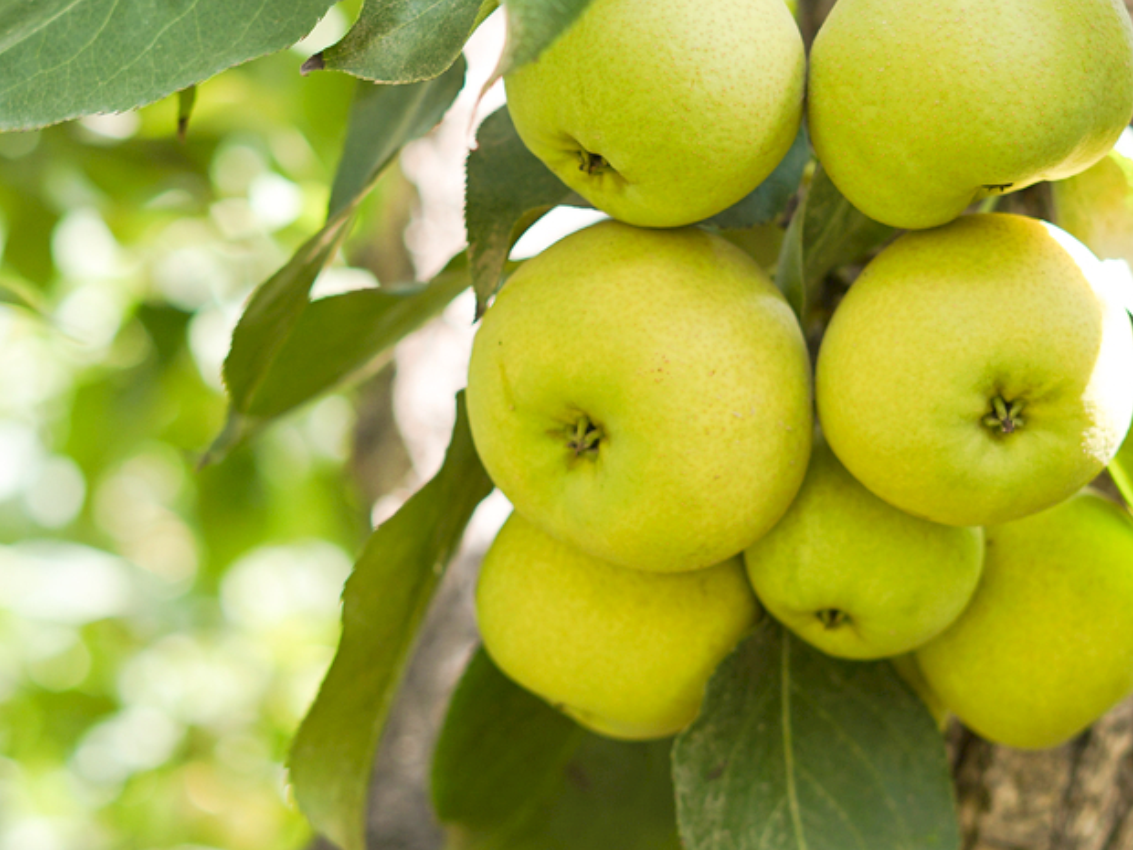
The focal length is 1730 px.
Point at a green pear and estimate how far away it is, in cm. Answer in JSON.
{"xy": [642, 397], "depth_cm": 26.1}
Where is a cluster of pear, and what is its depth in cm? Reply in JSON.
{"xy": [894, 381], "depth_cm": 26.2}
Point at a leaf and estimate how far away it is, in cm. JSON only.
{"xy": [379, 655], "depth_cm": 33.3}
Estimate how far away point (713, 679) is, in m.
0.294
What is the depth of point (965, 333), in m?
0.261
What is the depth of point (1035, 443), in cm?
26.4
